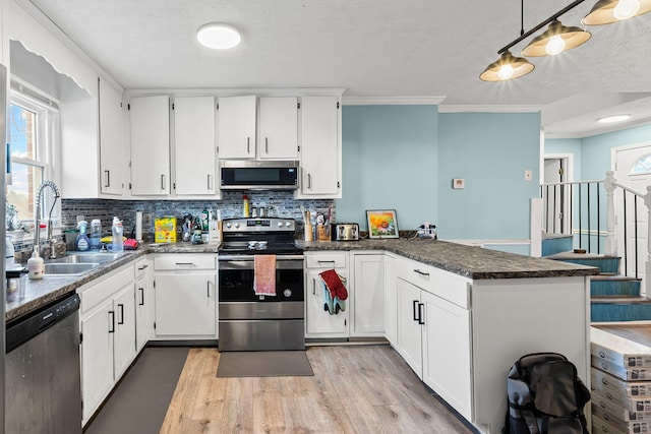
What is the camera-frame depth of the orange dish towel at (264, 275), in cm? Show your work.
Edge pixels: (265, 255), (264, 296)
True size across the view ≈ 34.6 cm
Size in the image = sqrt((265 - 264)^2 + (296 - 255)^2) = 41 px
Focal length ≈ 360 px
Distance = focal length * true size / size in the image = 360 * 34.6 / 41 = 303.8 cm
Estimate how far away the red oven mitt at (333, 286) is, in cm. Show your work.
Edge pixels: (327, 270), (344, 300)
True size across the view ≈ 30.3 cm
Size in the image = sqrt((344 - 327)^2 + (300 - 270)^2) = 34 px
Distance = focal length * true size / size in the image = 360 * 30.3 / 34 = 320.8 cm
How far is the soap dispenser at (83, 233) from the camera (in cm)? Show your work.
Edge pixels: (83, 220), (83, 251)
True size across the view ≈ 25.0 cm
Size in the image = 251 - 220 = 31 px
Distance = focal length * true size / size in the image = 360 * 25.0 / 31 = 290.3 cm
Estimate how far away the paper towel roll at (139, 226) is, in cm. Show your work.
Edge pixels: (139, 211), (138, 242)
True size across the view ≈ 30.0 cm
Size in the image = sqrt((139 - 138)^2 + (242 - 211)^2) = 31 px
Distance = focal length * true size / size in the image = 360 * 30.0 / 31 = 348.4 cm
